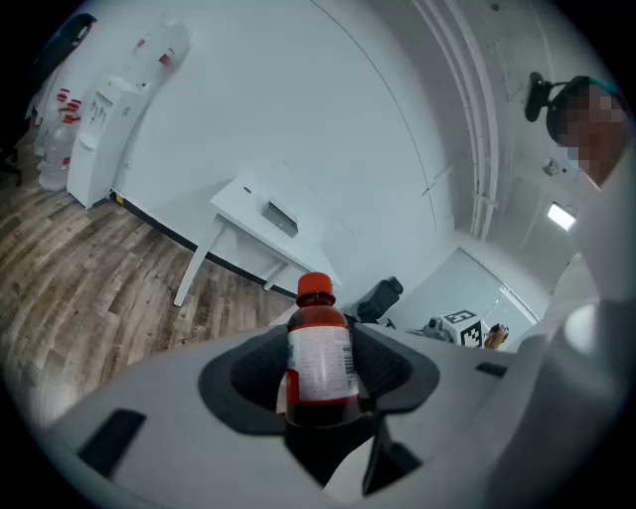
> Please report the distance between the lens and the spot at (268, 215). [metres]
0.756
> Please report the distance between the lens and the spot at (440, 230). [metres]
2.030
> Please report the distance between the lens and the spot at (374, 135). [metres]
0.986
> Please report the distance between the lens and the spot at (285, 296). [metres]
1.603
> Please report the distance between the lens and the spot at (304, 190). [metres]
1.082
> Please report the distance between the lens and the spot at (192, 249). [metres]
0.986
